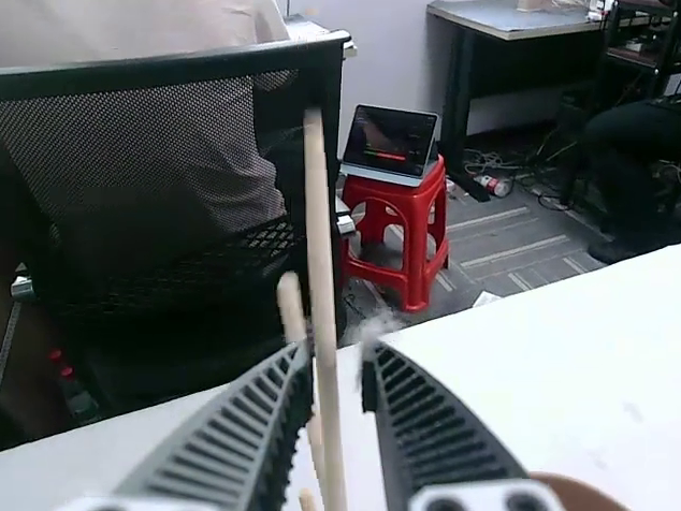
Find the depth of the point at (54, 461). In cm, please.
I'd say 39.1 cm.

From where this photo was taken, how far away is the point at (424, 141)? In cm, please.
Estimated at 124.7 cm.

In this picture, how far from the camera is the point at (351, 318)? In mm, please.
Roughly 1351 mm.

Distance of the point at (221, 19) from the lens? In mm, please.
It's roughly 677 mm from the lens.

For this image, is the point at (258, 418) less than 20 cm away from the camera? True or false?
true

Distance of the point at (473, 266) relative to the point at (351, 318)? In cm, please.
Roughly 43.4 cm in a straight line.

